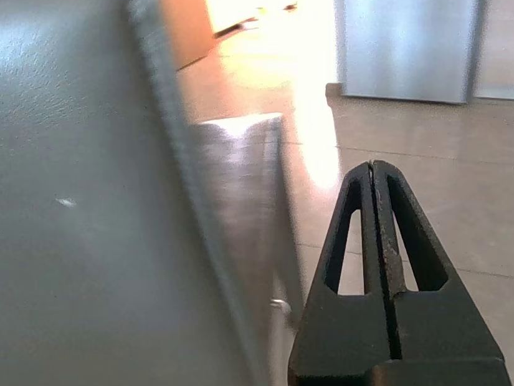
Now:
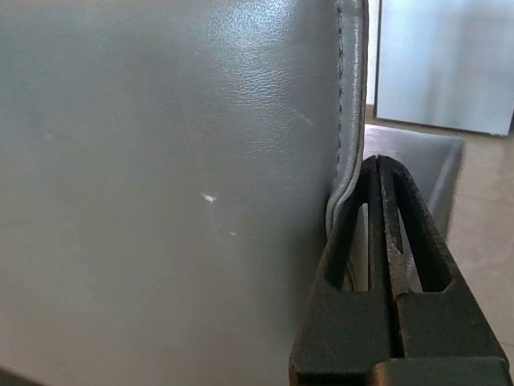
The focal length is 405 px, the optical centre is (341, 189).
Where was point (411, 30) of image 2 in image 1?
[368, 12]
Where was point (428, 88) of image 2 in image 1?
[389, 65]
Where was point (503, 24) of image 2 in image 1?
[451, 1]
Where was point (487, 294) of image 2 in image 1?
[441, 233]
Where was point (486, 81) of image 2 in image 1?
[440, 54]
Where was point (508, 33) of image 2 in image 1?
[455, 9]
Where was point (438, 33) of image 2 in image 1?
[393, 14]
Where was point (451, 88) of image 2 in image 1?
[409, 64]
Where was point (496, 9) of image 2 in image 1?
out of view
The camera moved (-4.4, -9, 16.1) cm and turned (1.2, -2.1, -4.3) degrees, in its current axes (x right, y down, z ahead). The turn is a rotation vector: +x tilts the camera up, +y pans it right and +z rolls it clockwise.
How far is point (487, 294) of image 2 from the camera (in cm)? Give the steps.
Same point in image 1: (441, 233)
Lens distortion: small
Corrected for the turn = (441, 233) rotated by (-1.2, 2.1, 4.3) degrees = (453, 250)
Shift in y = 250 - 294 = -44 px
Pixels from centre = 250 - 189 = 61 px
Depth = (focal length * move down - pixels from centre * move ahead) / shift = (405 * (-9) - 61 * 16.1) / (-44) = (-3645 - 982.1) / (-44) = -4627.1 / (-44) = 105.2 cm
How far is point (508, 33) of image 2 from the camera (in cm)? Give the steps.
Same point in image 1: (455, 9)
Lens distortion: small
Corrected for the turn = (455, 9) rotated by (-1.2, 2.1, 4.3) degrees = (483, 27)
Shift in x = 483 - 508 = -25 px
Pixels from centre = 483 - 341 = 142 px
Depth = (focal length * move right - pixels from centre * move ahead) / shift = (405 * (-4.4) - 142 * 16.1) / (-25) = (-1782 - 2286.2) / (-25) = -4068.2 / (-25) = 162.7 cm
